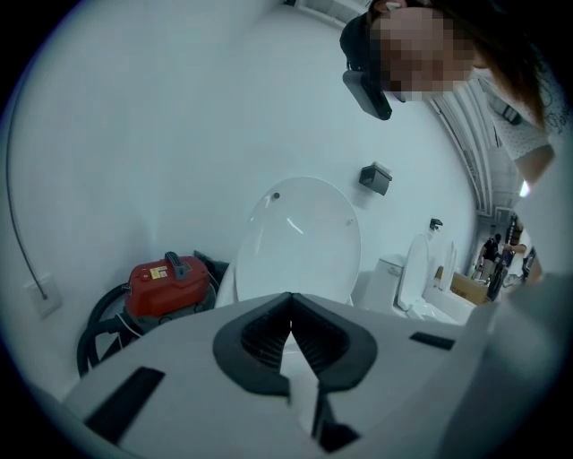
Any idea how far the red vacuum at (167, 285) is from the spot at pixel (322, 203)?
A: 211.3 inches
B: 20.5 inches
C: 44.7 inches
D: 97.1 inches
B
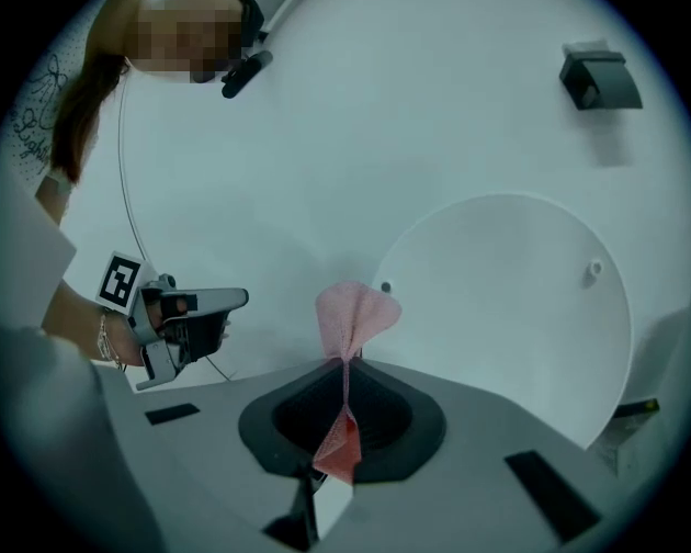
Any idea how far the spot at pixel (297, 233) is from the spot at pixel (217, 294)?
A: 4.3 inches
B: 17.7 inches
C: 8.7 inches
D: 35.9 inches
C
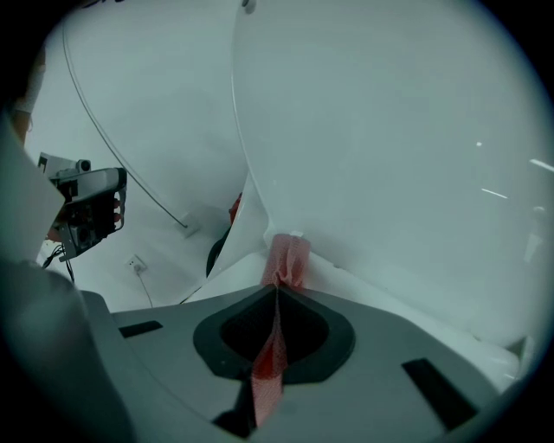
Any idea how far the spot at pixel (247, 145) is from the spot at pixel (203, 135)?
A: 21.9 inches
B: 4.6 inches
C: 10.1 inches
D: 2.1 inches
A
